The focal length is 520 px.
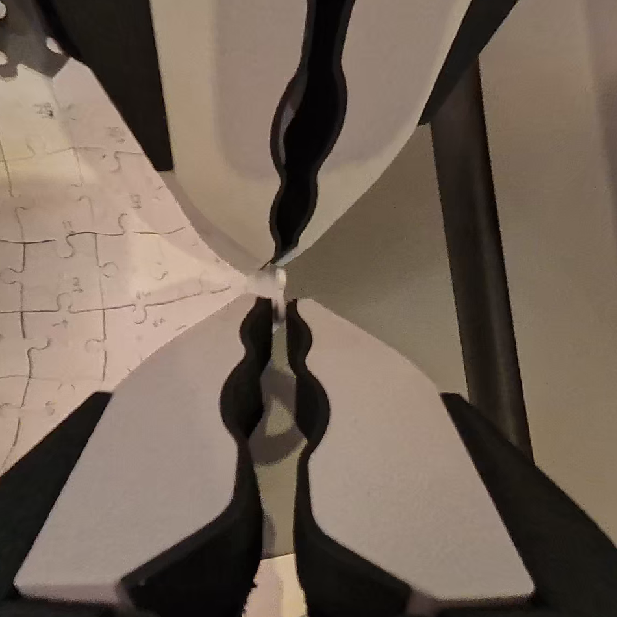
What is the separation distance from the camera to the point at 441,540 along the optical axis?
0.068 meters

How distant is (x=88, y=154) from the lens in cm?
17.9

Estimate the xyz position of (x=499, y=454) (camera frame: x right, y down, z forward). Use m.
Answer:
(0.030, 0.024, 0.083)

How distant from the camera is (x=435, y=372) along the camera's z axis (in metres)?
0.212

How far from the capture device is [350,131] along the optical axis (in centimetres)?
11.8

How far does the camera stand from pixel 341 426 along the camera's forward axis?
0.086 metres

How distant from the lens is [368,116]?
0.383ft

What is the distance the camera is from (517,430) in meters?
0.214

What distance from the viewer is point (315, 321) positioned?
0.115 m

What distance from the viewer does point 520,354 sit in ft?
0.716
